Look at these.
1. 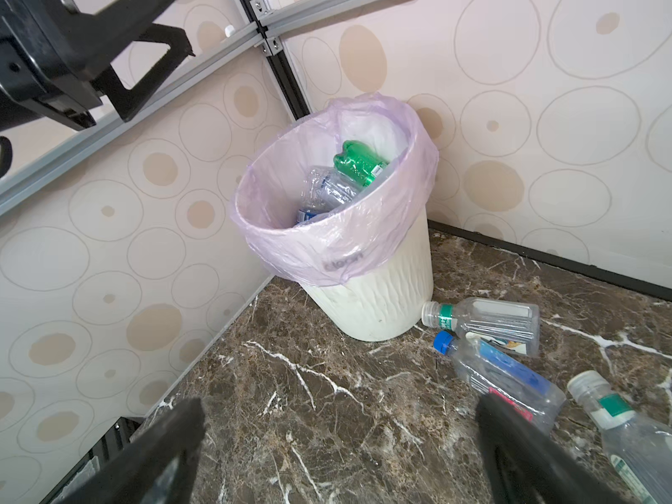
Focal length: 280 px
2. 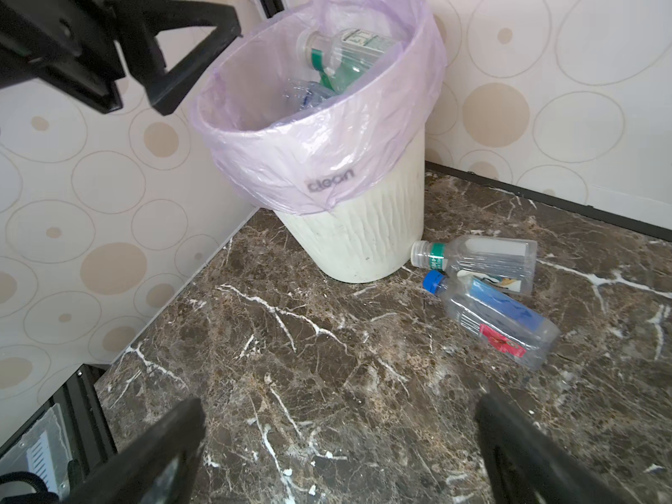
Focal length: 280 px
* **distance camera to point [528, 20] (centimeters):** 34.3
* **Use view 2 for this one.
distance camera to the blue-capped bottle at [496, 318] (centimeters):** 33.7
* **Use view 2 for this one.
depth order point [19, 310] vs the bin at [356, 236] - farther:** point [19, 310]
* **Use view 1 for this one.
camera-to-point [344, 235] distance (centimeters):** 29.4
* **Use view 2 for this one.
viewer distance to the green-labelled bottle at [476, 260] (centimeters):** 38.2
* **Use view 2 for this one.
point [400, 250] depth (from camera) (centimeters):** 43.1
